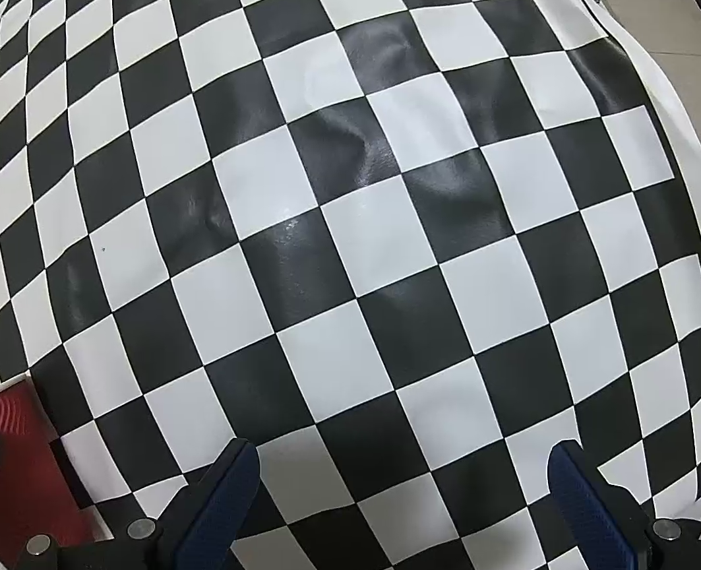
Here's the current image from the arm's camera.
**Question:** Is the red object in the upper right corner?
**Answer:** No, the red object is in the lower left corner.

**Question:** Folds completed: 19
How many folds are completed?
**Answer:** 19 folds

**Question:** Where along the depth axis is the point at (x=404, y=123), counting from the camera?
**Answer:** ~7.4 inches.

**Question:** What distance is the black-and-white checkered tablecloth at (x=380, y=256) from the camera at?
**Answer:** ~7.4 inches.

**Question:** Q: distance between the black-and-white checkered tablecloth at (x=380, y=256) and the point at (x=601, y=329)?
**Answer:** ~4.8 inches.

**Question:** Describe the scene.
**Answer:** A glossy black-and-white checkered cloth fills most of the view, with slight wrinkles across it. Two gripper fingers reach in from the bottom edge, and a red object sits at the lower left. A bit of tiled floor shows at the upper right.

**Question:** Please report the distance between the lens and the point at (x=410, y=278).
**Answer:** ~7.3 inches.

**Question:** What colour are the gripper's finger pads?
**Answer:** Dark blue

